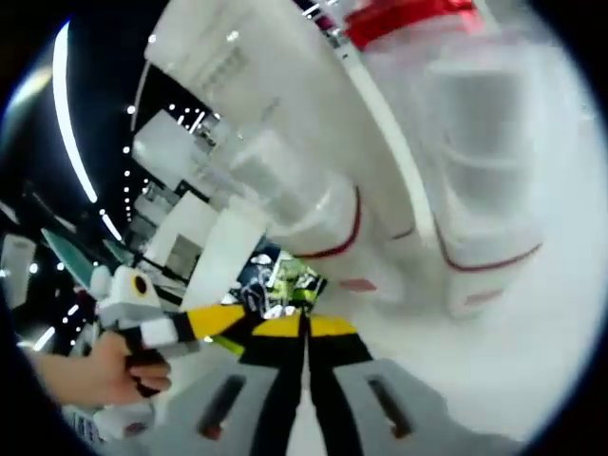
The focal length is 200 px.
### please estimate depth for the surface at 377,338
In centimetres, please.
9.8 cm

### What distance separates the surface at 161,257 from the camera? In centimetres, please.
136.2 cm

### Compare the depth of the surface at 276,205 and the surface at 153,113; which is closer to the camera?
The surface at 276,205

### Can you see whether the surface at 169,242 or the surface at 294,324 is farther from the camera?
The surface at 169,242

### Compute the depth of the surface at 248,229 in camera coordinates. In centimetres, please.
29.1 cm

### I'd like to know the distance between the surface at 169,242 and the surface at 161,257. In centimetres, please.
15.9 cm

